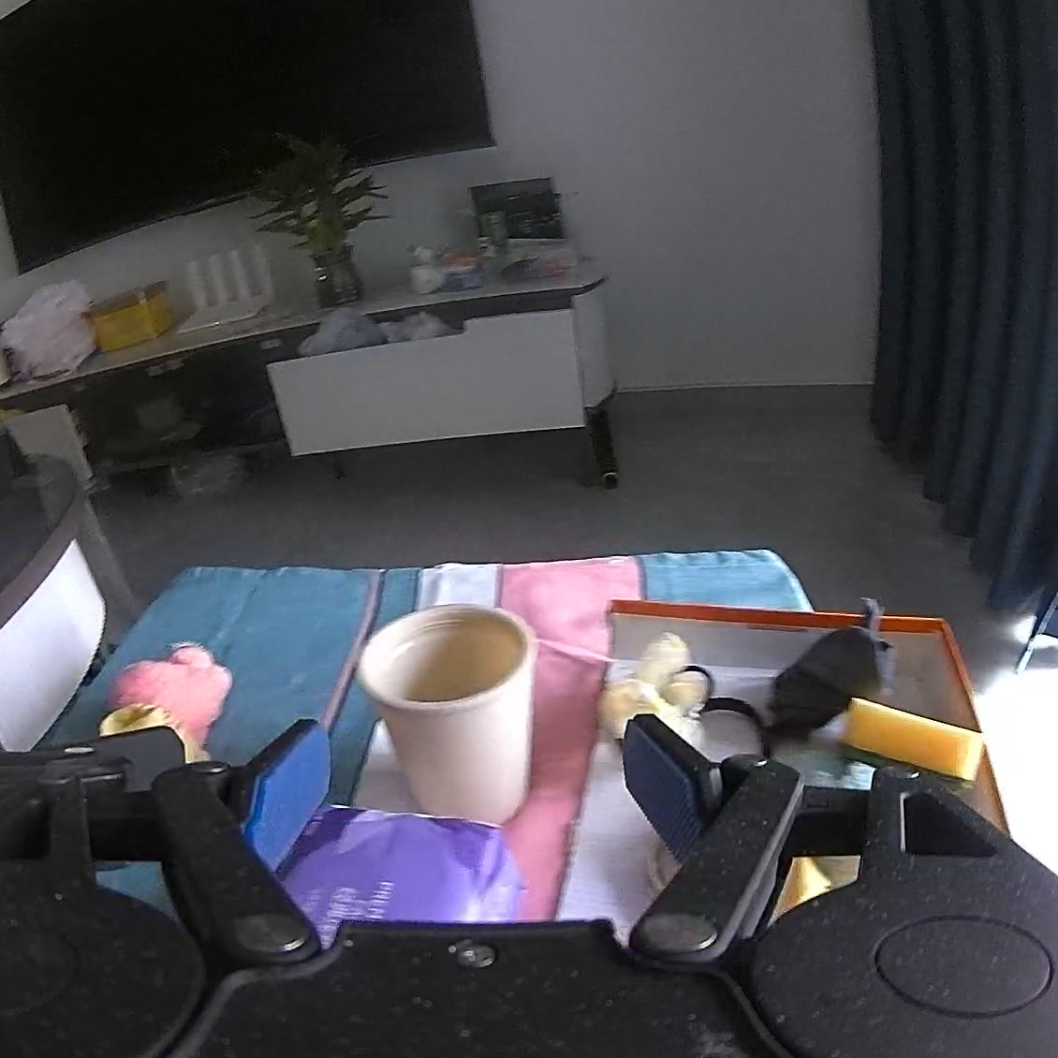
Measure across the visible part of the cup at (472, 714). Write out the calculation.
Real span ≈ 7.7 cm
Endpoints: (375, 710), (533, 718)
Apparent span = √((533 − 375)² + (718 − 710)²) = 158 px
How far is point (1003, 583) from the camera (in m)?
0.873
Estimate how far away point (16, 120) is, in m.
1.239
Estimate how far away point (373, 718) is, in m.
0.452
